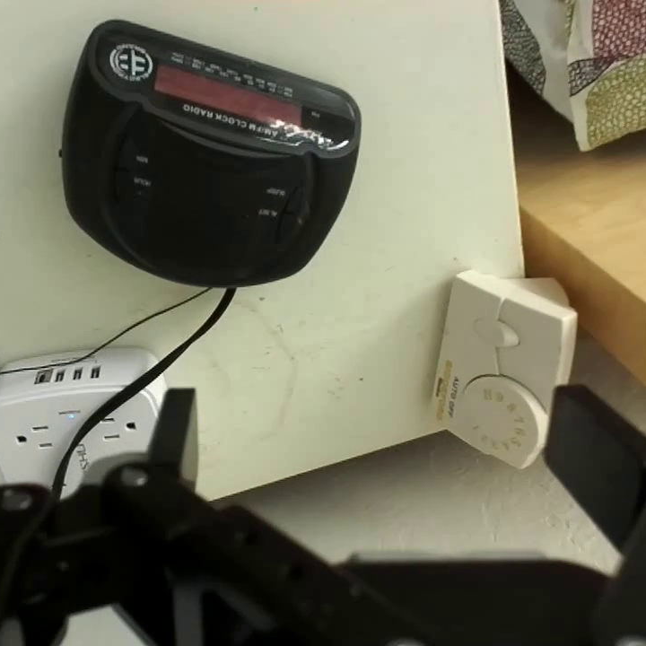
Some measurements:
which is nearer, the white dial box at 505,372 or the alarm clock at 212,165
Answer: the alarm clock
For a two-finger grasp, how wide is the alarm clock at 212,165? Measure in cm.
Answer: 13.5 centimeters
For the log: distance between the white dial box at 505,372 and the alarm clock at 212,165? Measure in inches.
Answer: 8.2 inches
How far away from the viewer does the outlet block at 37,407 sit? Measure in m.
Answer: 0.361 meters
